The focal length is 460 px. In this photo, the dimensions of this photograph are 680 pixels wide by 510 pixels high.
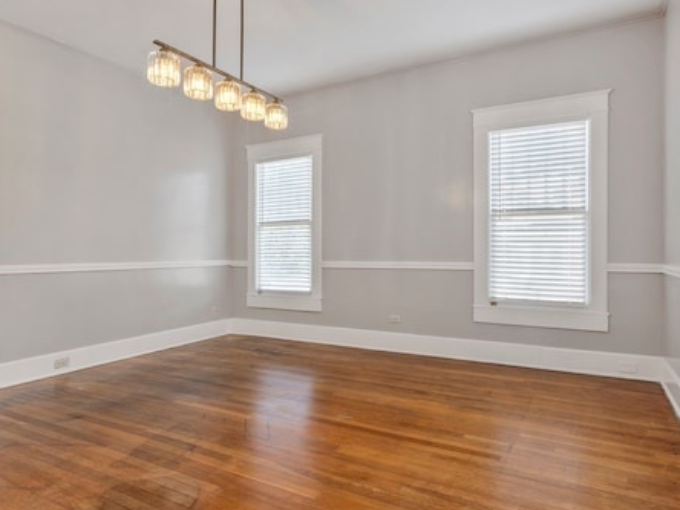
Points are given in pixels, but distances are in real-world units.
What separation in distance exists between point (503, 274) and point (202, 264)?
339cm

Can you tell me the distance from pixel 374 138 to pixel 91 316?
3.32 m

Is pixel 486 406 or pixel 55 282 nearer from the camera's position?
pixel 486 406

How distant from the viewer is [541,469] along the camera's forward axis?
88.6 inches

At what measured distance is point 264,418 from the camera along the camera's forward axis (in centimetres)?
296

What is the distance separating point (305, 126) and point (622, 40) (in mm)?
3189

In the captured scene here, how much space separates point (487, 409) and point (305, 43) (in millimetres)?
3368

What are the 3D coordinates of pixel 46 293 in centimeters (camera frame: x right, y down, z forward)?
(-254, 33, 399)

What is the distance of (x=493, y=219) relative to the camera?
13.9ft

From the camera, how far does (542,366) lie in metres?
4.05

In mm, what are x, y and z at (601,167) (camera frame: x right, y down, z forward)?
(2206, -740, 3804)

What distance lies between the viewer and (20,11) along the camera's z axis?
3.49 m

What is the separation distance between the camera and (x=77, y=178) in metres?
4.18

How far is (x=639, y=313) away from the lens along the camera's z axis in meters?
3.73

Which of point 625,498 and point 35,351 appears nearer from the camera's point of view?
point 625,498

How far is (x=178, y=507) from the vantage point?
1.96 meters

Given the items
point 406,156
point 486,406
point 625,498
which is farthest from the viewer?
point 406,156

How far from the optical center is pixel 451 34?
391cm

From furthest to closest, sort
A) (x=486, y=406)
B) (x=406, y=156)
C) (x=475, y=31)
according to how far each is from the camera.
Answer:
(x=406, y=156) > (x=475, y=31) > (x=486, y=406)

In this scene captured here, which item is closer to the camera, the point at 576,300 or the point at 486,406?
the point at 486,406

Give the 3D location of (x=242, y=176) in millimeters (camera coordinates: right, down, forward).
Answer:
(-1229, -996, 5779)

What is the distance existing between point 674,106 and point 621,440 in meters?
2.29

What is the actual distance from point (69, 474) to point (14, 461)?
1.29 feet
